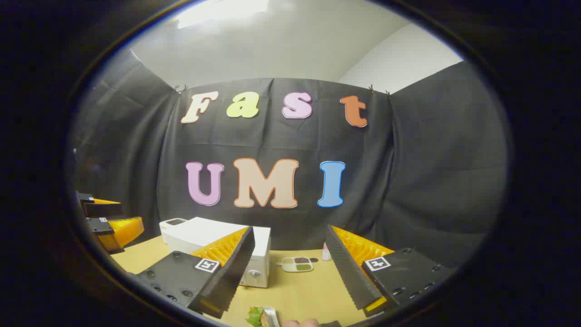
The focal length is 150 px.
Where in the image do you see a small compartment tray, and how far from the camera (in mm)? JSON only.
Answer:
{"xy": [297, 264], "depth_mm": 596}

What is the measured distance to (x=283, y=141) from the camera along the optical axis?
0.823 metres

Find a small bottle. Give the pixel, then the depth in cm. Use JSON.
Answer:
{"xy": [325, 253], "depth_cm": 63.2}

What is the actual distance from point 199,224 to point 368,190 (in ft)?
3.140

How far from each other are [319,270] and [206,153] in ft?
3.267

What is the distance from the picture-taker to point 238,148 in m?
0.813

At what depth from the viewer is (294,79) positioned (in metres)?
0.921

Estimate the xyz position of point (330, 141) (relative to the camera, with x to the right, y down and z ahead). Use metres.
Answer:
(0.232, -0.162, 0.824)

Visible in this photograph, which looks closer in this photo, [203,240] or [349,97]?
[203,240]

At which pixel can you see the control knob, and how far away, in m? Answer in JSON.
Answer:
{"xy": [254, 274], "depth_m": 0.359}

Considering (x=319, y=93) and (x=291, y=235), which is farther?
(x=319, y=93)

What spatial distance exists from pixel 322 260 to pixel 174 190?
1.058m

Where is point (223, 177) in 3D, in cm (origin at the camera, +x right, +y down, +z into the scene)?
(-39.6, 7.5, 78.8)

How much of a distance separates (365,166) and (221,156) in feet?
2.857

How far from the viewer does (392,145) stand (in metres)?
0.790

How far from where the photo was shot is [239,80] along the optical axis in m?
0.896

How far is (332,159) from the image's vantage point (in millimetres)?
815

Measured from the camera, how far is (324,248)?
0.654 m

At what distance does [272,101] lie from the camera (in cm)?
86.6

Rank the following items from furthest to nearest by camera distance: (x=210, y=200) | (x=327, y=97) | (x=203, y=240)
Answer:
(x=327, y=97) > (x=210, y=200) > (x=203, y=240)

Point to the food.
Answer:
(261, 316)
